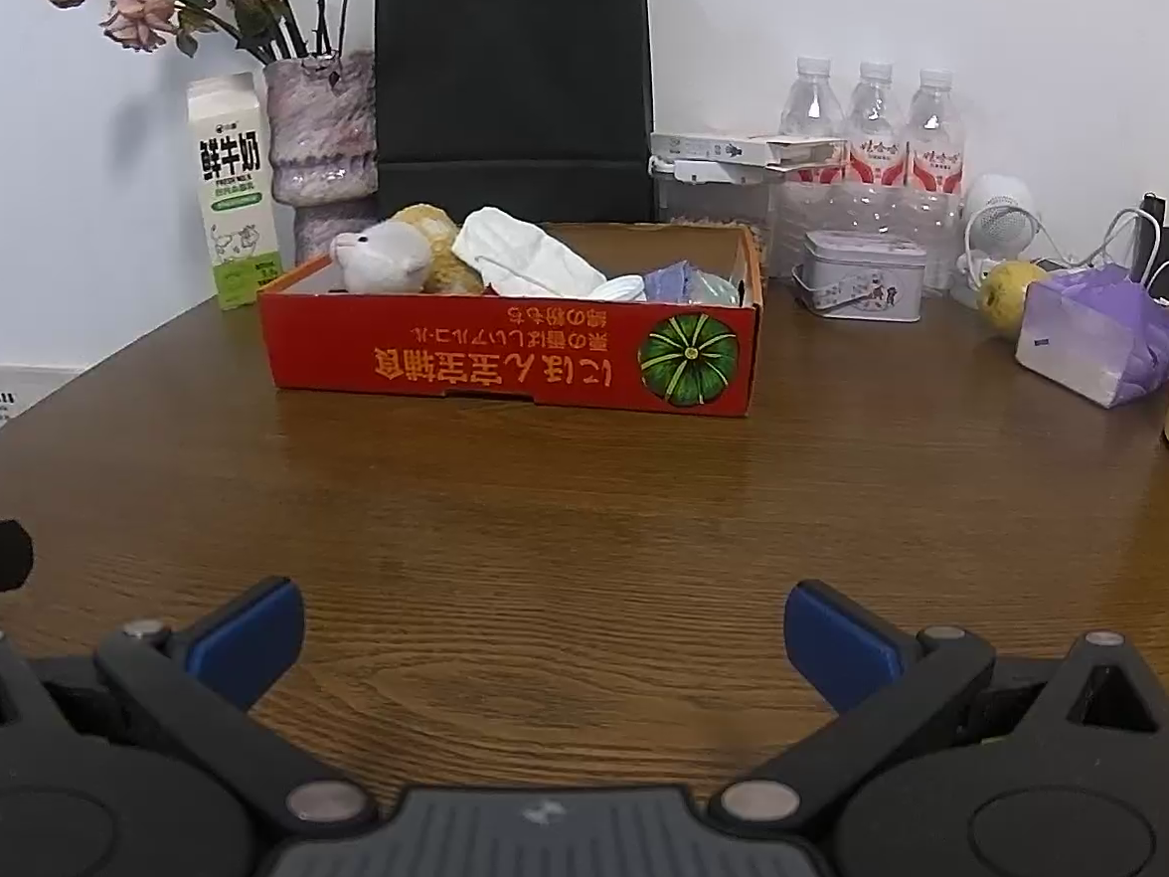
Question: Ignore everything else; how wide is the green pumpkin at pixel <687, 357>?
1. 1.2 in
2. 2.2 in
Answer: 2. 2.2 in

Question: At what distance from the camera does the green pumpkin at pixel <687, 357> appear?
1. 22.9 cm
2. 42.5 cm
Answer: 2. 42.5 cm

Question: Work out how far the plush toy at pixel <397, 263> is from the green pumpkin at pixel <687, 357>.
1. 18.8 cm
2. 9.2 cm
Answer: 1. 18.8 cm

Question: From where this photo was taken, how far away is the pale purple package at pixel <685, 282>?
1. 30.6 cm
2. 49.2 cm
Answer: 2. 49.2 cm

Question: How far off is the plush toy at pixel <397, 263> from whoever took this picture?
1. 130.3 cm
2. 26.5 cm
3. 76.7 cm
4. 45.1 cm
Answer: 4. 45.1 cm

